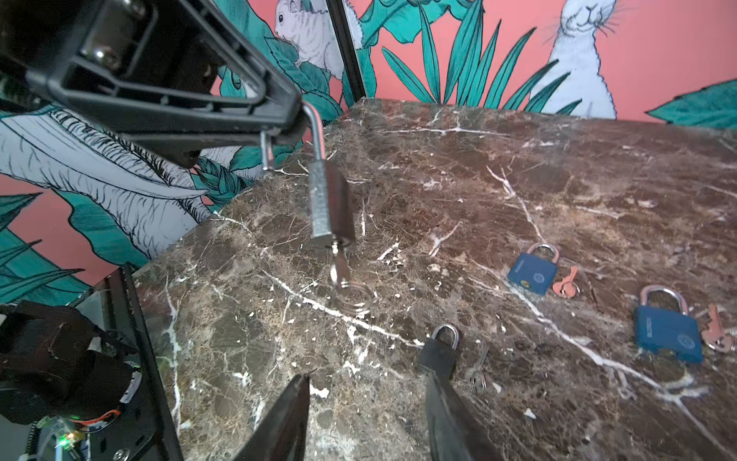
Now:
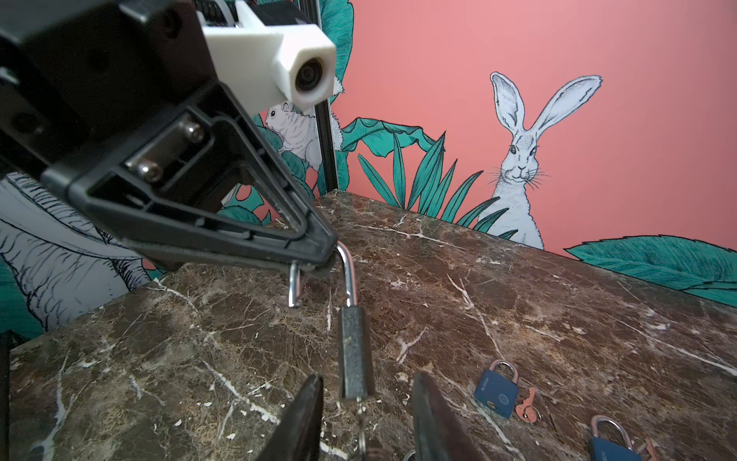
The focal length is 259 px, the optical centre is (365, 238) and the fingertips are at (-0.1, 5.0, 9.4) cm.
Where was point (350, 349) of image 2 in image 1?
[316, 198]
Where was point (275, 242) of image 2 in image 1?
[239, 111]
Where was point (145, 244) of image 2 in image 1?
[139, 136]
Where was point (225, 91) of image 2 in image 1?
out of view
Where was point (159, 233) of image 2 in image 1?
[138, 119]
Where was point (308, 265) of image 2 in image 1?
[273, 129]
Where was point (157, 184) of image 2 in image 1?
[120, 70]
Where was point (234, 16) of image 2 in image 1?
out of view
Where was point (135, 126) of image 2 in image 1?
[76, 12]
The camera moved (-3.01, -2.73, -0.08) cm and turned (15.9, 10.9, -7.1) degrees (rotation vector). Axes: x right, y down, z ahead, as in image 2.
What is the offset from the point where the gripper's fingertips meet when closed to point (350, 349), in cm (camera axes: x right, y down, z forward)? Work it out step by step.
Match in image 1: (316, 198)
Lens distortion: small, but non-square pixels can throw off triangulation
Depth by eye ≈ 9.1 cm
Right of the camera ≈ -0.6 cm
Down from the camera ≈ 3.6 cm
From the fingertips = (right, down, depth) - fingertips = (-0.6, 3.6, 9.1) - (-0.1, 5.0, 9.4) = (-0.5, -1.4, -0.3) cm
Would the fingertips close on that exact spot? maybe
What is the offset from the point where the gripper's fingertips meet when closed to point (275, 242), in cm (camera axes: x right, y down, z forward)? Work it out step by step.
Match in image 1: (239, 111)
Lens distortion: small, but non-square pixels can throw off triangulation
Depth by eye ≈ 10.1 cm
Right of the camera = (x - centre x) * depth / focal length = (275 - 365) * 10.1 / 259 = -3.5 cm
Down from the camera = (y - centre y) * depth / focal length = (242 - 238) * 10.1 / 259 = 0.2 cm
From the fingertips = (right, down, depth) - fingertips = (-3.5, 0.2, 10.1) - (-0.1, 5.0, 9.4) = (-3.4, -4.8, 0.7) cm
Would the fingertips close on that exact spot? no
